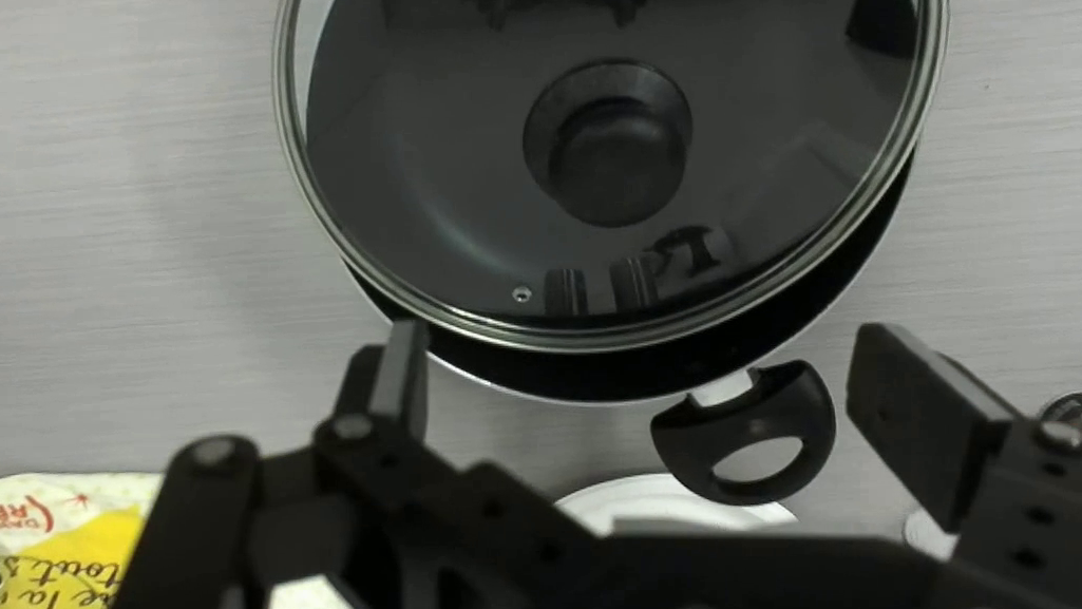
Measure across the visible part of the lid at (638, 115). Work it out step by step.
Physical span ≈ 24.0 cm
Endpoints: (281, 115), (918, 115)
Apparent span = 918 − 281 = 637 px
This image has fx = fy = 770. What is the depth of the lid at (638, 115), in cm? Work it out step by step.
Distance from the camera = focal length × physical span ÷ apparent span = 770 × 24.0 ÷ 637 = 29.0 cm
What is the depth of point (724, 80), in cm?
39.3
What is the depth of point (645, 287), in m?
0.364
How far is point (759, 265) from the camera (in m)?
0.327
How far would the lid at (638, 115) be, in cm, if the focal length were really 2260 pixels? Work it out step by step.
Distance from the camera = focal length × physical span ÷ apparent span = 2260 × 24.0 ÷ 637 = 85.1 cm
